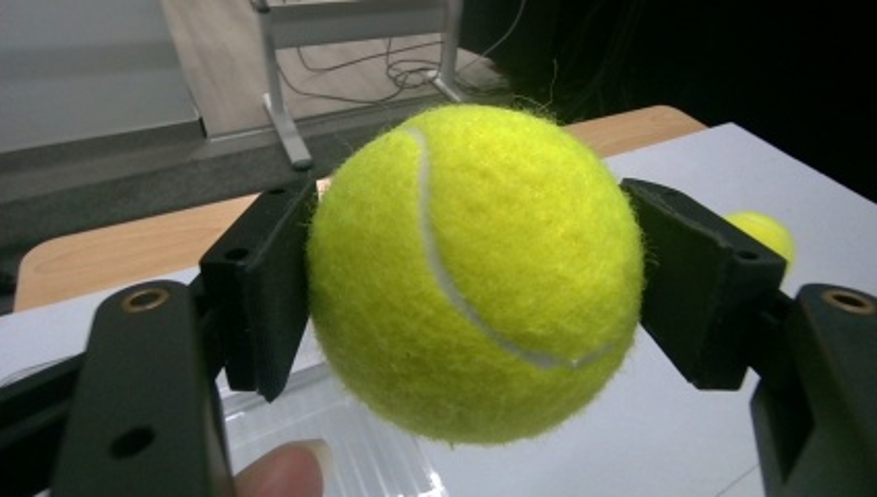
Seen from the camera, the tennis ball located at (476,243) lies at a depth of 7.5 centimeters.
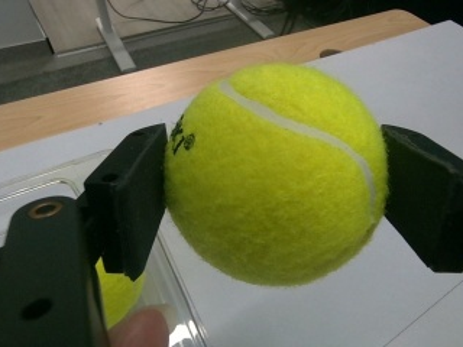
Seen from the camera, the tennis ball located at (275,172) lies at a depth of 7.9 centimeters.
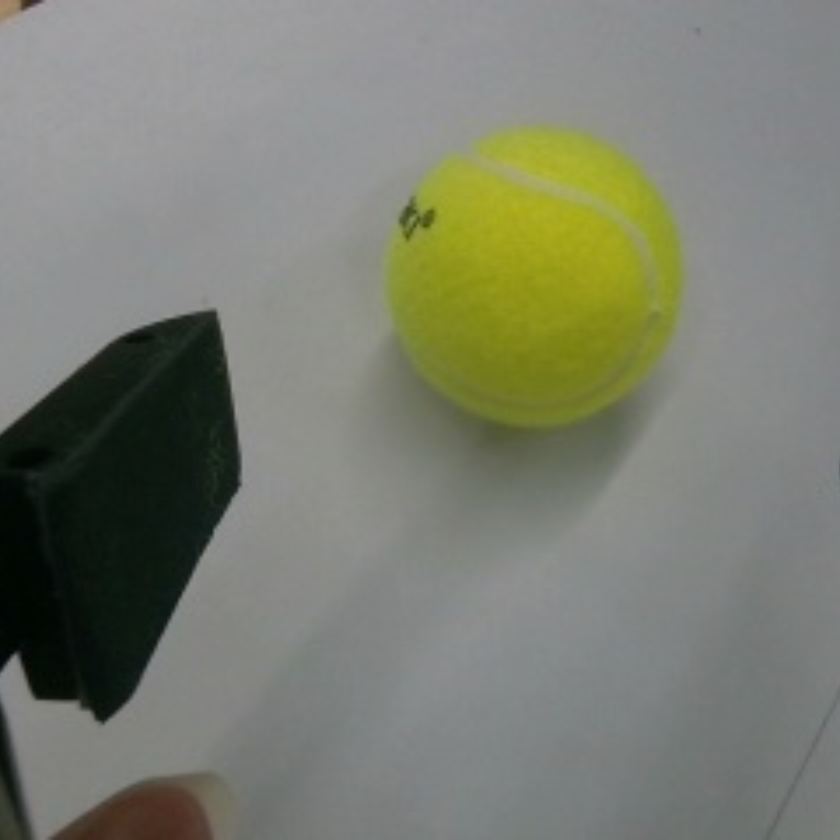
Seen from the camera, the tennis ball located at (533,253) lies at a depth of 14.5 centimeters.
